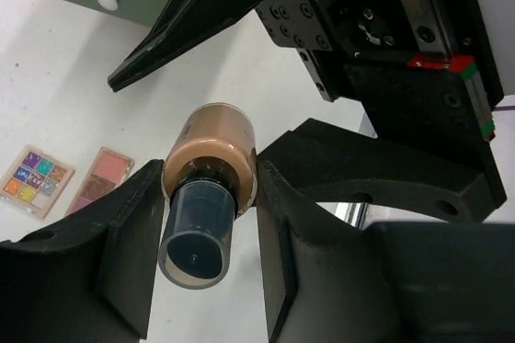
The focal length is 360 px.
(1) Can you tell whether the multicoloured palette at (35, 180) is broader than 0.1 m?
Solution: No
